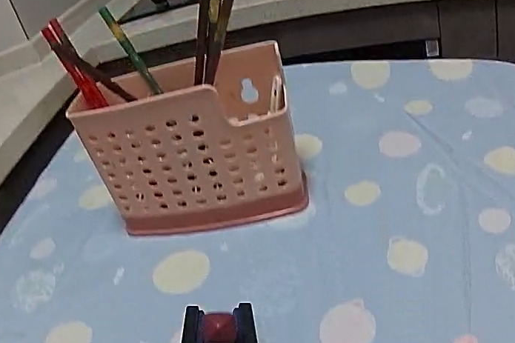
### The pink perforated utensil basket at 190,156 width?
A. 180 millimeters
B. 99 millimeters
A

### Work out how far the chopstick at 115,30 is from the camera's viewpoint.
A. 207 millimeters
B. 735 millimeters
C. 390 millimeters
C

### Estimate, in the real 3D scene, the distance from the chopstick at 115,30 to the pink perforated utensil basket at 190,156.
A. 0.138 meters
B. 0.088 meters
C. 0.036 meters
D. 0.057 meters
A

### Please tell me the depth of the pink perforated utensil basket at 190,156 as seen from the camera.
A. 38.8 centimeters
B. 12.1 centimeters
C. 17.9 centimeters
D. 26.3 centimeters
A

